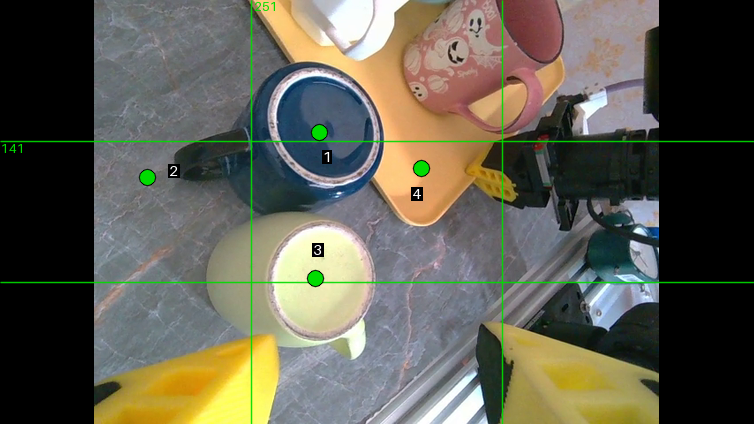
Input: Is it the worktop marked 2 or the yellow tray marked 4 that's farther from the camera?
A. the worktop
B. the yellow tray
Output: B
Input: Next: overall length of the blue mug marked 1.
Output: 4 inches
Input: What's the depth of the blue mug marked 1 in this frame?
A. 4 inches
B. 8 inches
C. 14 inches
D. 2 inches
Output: B
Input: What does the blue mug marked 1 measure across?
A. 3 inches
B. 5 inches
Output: A
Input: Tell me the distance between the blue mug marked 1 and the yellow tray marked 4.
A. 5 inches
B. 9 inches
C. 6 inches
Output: C
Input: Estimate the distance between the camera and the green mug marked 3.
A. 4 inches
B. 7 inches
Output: B
